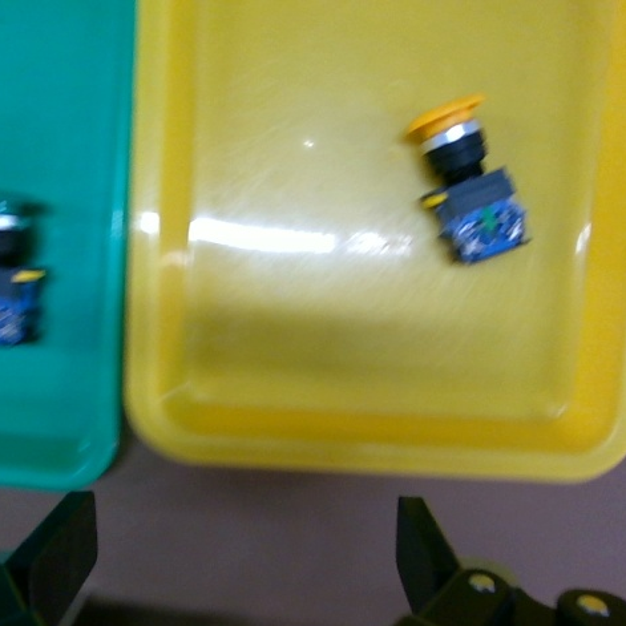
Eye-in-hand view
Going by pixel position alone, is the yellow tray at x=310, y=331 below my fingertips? No.
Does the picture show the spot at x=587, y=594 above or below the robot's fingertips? The spot at x=587, y=594 appears below the robot's fingertips in the picture.
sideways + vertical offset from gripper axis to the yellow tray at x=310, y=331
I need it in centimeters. Go 2.6 cm right and 4.0 cm up.
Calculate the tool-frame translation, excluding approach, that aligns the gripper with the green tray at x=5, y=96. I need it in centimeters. Shift 13.9 cm left and 16.7 cm up.
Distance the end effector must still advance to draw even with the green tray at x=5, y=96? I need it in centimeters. Close to 13.3 cm.
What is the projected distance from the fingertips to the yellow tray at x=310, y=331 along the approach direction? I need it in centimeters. 12.7 cm along the approach axis.
